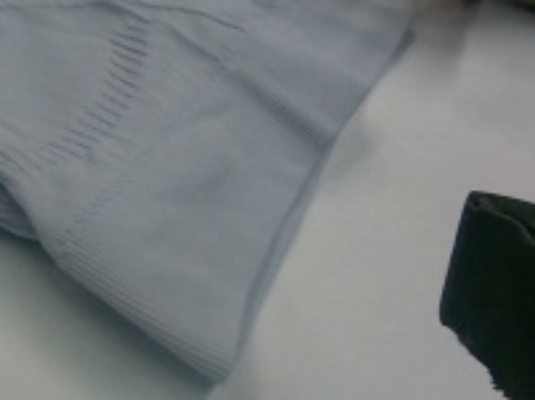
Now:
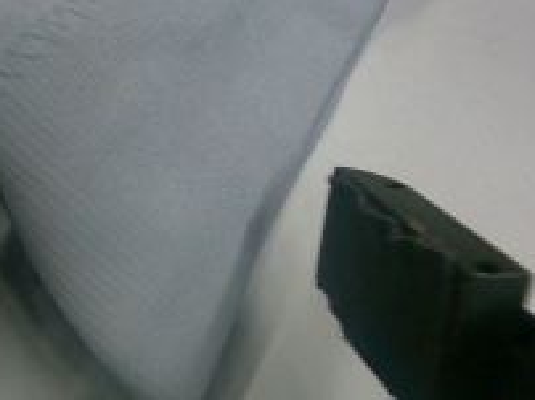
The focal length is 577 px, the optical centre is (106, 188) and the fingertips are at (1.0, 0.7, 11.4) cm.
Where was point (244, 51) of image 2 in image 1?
[225, 199]
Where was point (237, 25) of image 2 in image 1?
[218, 185]
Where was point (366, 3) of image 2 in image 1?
[301, 170]
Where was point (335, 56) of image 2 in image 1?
[284, 200]
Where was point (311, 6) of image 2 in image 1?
[264, 173]
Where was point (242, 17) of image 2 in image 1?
[221, 181]
